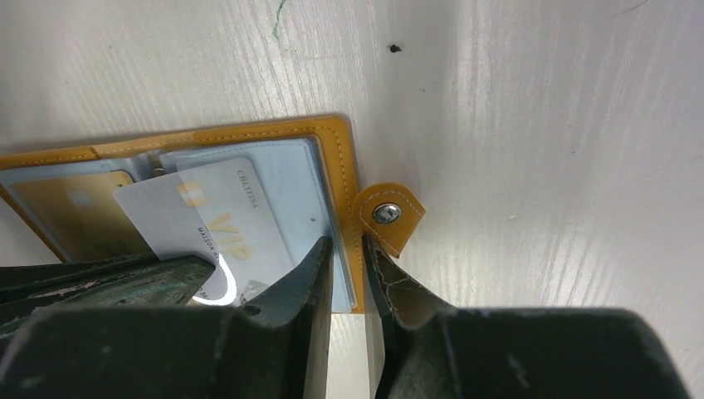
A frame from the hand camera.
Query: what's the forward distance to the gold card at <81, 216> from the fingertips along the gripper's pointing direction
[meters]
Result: About 0.013m.
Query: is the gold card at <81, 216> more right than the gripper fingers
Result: No.
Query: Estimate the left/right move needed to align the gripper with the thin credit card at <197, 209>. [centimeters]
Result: Around 6.1cm left.
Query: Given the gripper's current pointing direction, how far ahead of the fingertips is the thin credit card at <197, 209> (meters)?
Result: 0.008m forward.
